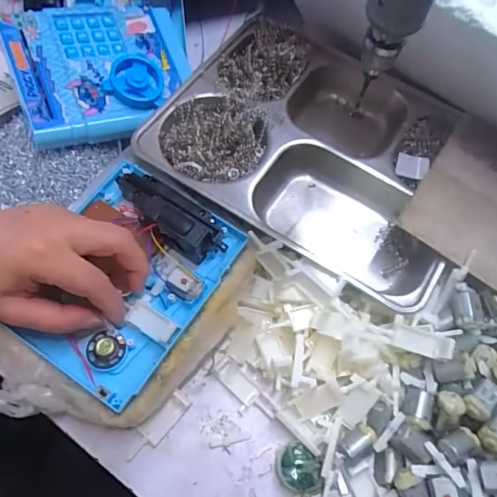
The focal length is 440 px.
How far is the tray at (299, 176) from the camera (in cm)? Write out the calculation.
Endpoints: (158, 110), (443, 273)
True size ≈ 30.8 cm
Size in pixels = sqrt((443 - 158)^2 + (273 - 110)^2) = 328 px
Depth = focal length * true size / size in pixels = 440 * 30.8 / 328 = 41.3 cm
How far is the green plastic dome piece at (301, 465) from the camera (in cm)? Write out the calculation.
Endpoints: (298, 442), (298, 494)
True size ≈ 3.8 cm
Size in pixels = 494 - 442 = 52 px
Depth = focal length * true size / size in pixels = 440 * 3.8 / 52 = 32.2 cm
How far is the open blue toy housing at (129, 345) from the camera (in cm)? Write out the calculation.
Endpoints: (181, 193), (58, 371)
True size ≈ 16.4 cm
Size in pixels = sqrt((181 - 58)^2 + (371 - 193)^2) = 216 px
Depth = focal length * true size / size in pixels = 440 * 16.4 / 216 = 33.4 cm
